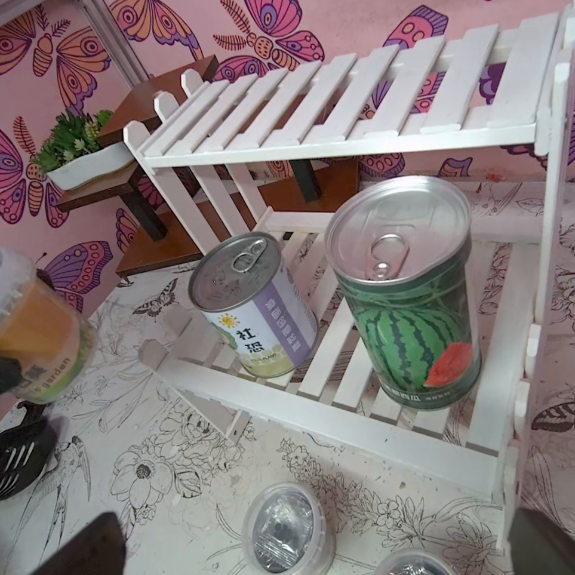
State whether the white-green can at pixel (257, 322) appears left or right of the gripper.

That's left.

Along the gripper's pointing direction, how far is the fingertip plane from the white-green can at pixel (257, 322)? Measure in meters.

Around 0.185 m forward.

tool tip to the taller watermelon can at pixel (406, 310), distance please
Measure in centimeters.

My estimate: 12.0 cm.

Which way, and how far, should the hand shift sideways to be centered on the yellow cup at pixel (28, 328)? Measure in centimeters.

15.0 cm to the left, approximately.

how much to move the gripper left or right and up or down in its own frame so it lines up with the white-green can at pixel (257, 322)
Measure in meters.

Move 0.045 m to the left and 0.047 m down.

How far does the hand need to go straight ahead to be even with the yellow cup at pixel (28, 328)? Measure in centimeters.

11.7 cm in the pointing direction.

